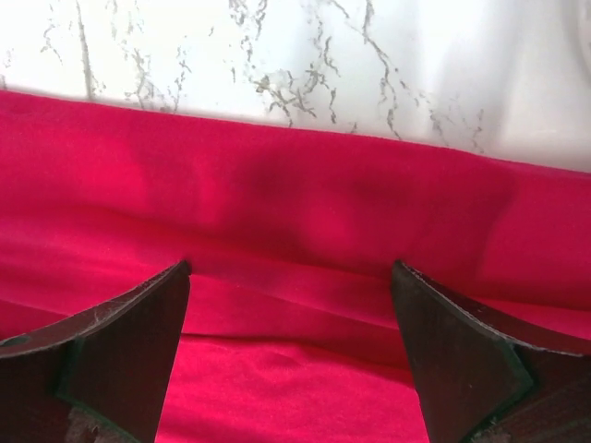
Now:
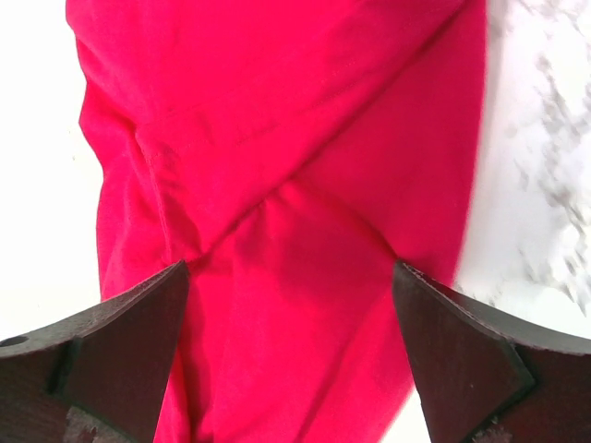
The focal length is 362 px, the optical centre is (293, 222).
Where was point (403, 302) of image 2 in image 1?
on the gripper
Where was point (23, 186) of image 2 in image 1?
out of view
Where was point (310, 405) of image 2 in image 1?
hidden
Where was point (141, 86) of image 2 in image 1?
out of view
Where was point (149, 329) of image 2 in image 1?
on the gripper
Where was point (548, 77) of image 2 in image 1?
out of view
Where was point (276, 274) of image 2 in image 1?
[54, 222]
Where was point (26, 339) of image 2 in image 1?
on the gripper
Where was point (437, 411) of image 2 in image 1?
on the gripper
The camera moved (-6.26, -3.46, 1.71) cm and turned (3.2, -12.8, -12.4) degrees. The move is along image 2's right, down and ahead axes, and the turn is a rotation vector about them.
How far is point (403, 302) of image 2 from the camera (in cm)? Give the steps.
Same point in image 1: it moves with the camera, so can't triangulate
Depth ≈ 13.5 cm
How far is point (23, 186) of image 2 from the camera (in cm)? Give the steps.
Same point in image 1: out of view, so can't triangulate
Depth ≈ 27.0 cm
